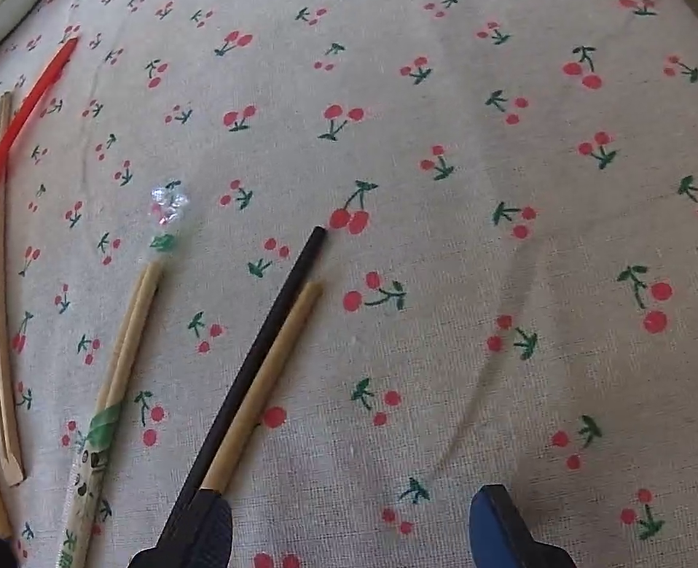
Need depth of the plain bamboo chopstick at 270,373 from the camera. Give it in inches. Roughly is fine. Return JSON. -> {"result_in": 6}
What distance is pixel 663,280 from the camera at in inches? Roughly is fine. Return JSON. -> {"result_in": 5}
Taking depth into account, what's the distance between the plain bamboo chopstick at 270,373 and pixel 399,156 in inches? Roughly is fine. Return JSON. -> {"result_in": 3}
Judging by depth only, is pixel 173,557 nearer to the viewer than pixel 338,292? Return JSON. -> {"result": true}
Which has the larger depth value, pixel 686,200 or pixel 168,173? Return JSON. -> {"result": "pixel 168,173"}
From this vantage point, how far off is pixel 201,117 in inches? Roughly is fine. Return JSON. -> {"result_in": 8}
Estimate the distance that separates pixel 201,117 and pixel 173,557. Give it in inches. Roughly is fine. Return JSON. -> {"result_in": 6}
